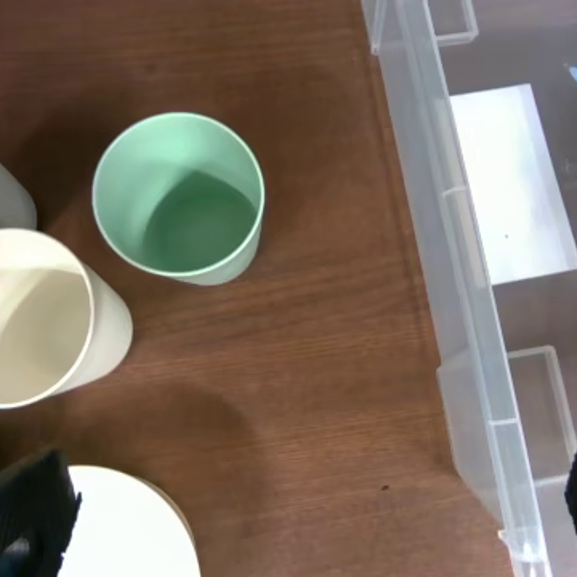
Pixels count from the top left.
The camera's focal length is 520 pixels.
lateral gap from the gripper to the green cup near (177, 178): Left by 8.3 centimetres
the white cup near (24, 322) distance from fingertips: 25.4 centimetres
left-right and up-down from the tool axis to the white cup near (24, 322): Left by 16.7 centimetres; down by 7.0 centimetres
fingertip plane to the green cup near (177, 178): 21.7 centimetres
